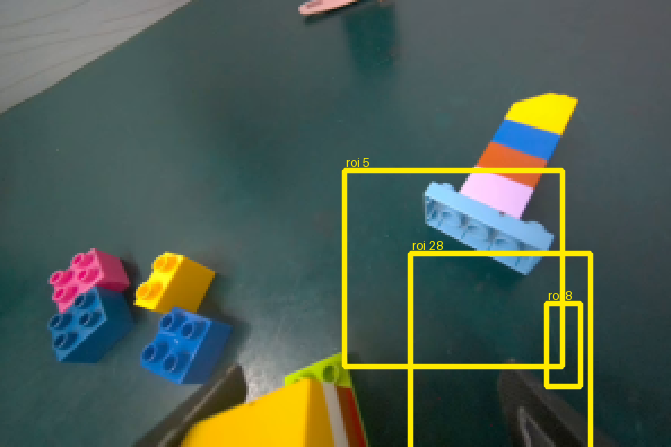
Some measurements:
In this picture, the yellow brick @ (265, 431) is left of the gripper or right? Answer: Left.
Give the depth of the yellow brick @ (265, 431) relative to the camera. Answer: Approximately 54 millimetres.
